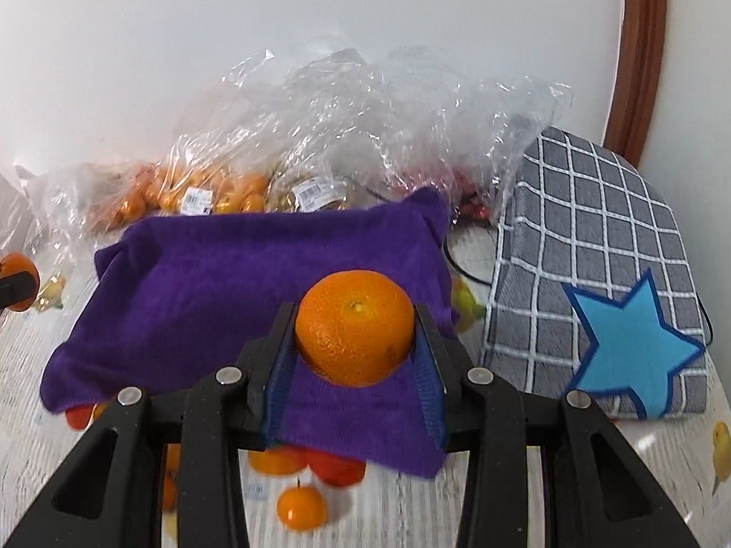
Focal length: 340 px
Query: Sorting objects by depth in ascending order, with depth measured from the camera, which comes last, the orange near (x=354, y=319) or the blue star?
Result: the blue star
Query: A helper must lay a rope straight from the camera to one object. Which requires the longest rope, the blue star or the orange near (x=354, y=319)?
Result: the blue star
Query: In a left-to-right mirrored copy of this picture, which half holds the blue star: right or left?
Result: left
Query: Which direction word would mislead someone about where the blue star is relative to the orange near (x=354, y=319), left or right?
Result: left
